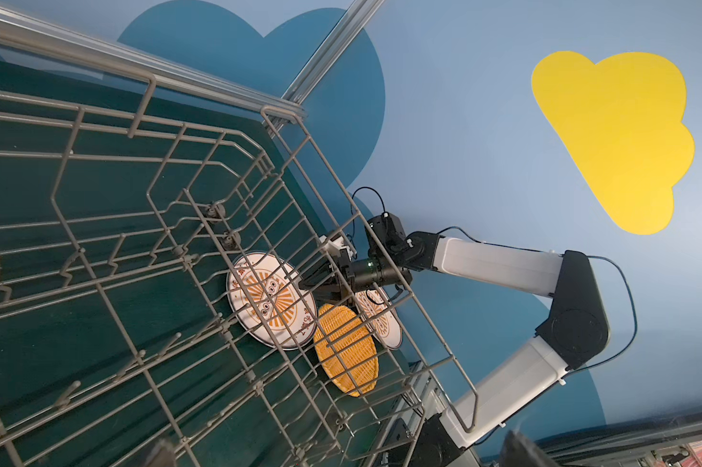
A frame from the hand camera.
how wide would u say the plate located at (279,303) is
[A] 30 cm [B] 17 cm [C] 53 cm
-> [B] 17 cm
